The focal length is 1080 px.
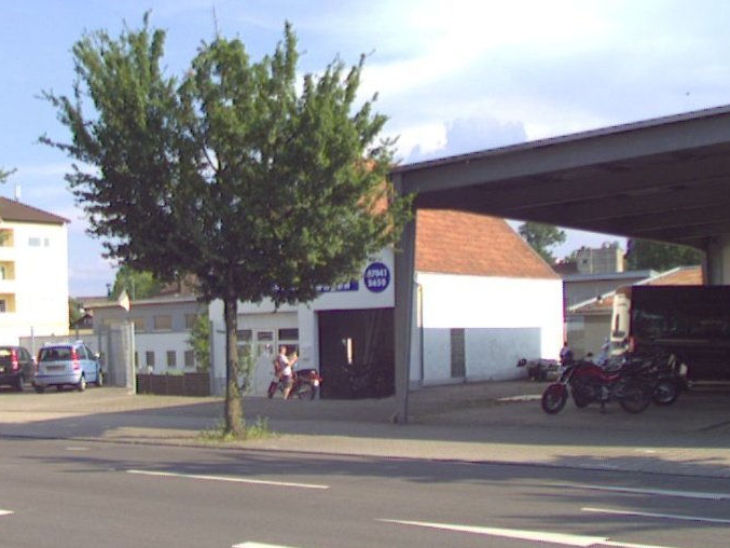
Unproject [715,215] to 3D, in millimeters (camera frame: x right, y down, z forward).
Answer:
(8952, -1432, 30068)

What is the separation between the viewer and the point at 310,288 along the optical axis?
19.2 metres

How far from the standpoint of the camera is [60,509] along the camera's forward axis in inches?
407

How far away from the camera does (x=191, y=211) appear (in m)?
18.7

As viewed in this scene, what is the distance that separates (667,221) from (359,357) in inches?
651

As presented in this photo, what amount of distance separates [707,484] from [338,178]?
7461 millimetres

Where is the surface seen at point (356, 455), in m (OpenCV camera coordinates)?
(-0.16, 2.64, 16.09)

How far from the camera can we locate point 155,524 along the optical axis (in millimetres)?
9336

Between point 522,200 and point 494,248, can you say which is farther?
point 494,248

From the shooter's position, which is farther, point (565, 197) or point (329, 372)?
point (329, 372)

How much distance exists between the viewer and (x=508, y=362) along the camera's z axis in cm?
3763

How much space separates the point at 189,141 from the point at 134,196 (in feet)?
6.22

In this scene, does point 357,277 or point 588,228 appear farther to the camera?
point 588,228

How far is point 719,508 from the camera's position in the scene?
10.9 m

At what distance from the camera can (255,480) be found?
13235 mm

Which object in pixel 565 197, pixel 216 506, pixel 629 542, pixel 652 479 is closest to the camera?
pixel 629 542

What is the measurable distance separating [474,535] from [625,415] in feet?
45.8

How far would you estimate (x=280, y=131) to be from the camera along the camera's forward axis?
732 inches

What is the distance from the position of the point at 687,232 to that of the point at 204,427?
18.4 m

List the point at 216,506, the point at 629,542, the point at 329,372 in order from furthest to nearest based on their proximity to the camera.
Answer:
the point at 329,372
the point at 216,506
the point at 629,542

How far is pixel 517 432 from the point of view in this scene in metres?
19.1

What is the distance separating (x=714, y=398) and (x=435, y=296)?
29.2 feet

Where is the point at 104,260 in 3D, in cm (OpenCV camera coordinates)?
(-514, -27, 2071)
